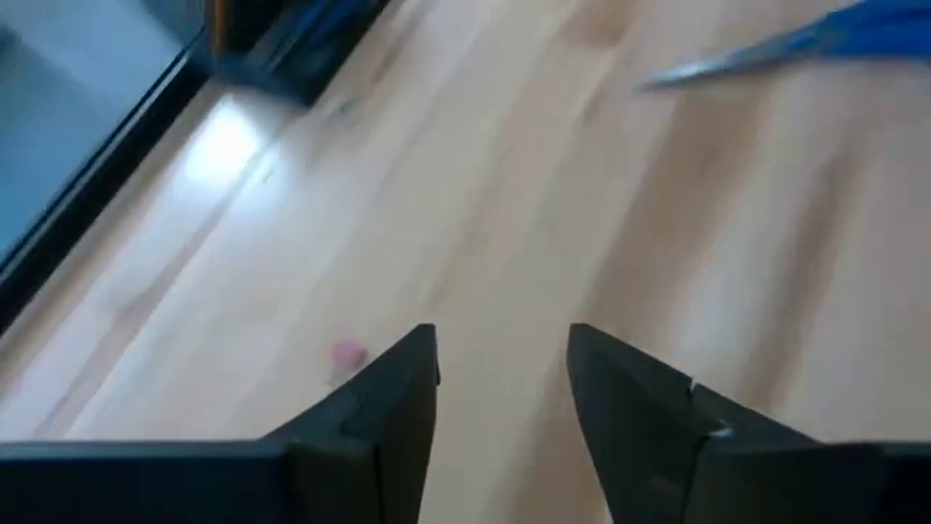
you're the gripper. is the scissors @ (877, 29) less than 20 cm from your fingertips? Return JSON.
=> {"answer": false}
